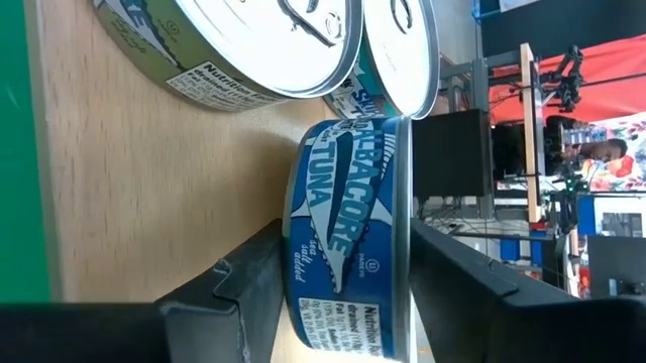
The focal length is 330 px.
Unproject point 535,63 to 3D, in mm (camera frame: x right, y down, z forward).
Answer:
(1573, -856, 2400)

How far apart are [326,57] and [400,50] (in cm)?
5.8

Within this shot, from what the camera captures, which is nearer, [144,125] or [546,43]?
[144,125]

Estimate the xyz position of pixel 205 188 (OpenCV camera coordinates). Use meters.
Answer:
(-0.037, 0.003, 0.105)

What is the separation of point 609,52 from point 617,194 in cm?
148.2

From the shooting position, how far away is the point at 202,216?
104mm

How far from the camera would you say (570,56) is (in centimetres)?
238.9

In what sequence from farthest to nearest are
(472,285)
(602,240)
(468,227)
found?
(468,227), (602,240), (472,285)

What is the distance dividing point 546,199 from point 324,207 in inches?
115.96

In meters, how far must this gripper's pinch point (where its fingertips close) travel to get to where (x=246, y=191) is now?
0.041

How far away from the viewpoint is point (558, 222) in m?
2.629

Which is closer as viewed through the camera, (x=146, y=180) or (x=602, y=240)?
(x=146, y=180)

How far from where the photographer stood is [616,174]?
3.491 m

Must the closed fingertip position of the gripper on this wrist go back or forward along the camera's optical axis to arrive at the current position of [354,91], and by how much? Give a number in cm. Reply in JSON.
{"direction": "forward", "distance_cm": 3.6}

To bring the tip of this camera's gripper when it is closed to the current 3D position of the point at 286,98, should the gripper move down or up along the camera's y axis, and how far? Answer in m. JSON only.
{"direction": "up", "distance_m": 0.042}

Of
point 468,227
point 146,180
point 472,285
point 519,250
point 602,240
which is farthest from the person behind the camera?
point 519,250

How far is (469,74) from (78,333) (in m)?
3.045

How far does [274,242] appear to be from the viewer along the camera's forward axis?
8.5 centimetres

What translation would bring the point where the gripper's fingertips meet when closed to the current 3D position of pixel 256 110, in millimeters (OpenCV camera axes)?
(-35, -45, 15)

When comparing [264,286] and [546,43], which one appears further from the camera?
[546,43]

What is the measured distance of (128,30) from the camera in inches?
3.15

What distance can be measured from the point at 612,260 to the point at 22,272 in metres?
3.024

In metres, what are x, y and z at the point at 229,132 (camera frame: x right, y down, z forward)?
(-0.032, -0.016, 0.114)

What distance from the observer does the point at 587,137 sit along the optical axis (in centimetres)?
248.2

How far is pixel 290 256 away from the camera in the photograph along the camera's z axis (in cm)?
9.2

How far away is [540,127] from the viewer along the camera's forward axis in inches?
96.82

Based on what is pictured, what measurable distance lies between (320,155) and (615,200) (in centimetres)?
463.5
